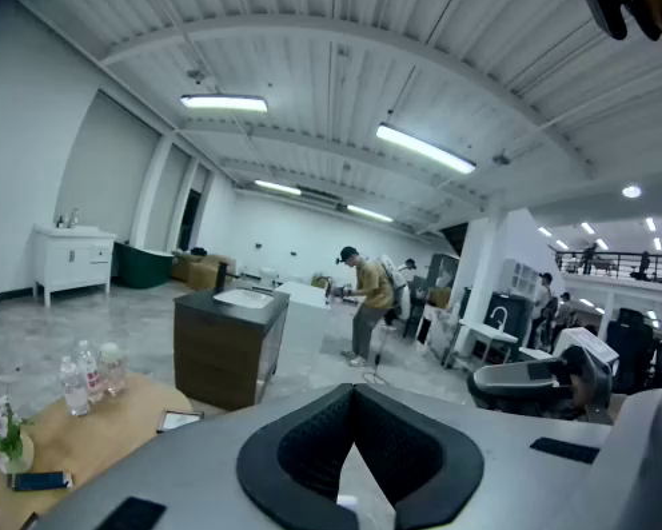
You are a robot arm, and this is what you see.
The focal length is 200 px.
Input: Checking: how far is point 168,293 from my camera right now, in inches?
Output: 114.5 inches
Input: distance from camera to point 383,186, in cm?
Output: 415.4 centimetres
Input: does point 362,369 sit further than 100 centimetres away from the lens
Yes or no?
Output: Yes
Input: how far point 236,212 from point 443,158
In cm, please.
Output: 520.1 centimetres
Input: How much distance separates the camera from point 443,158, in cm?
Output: 199.4 centimetres
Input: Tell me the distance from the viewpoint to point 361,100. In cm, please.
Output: 199.1 centimetres
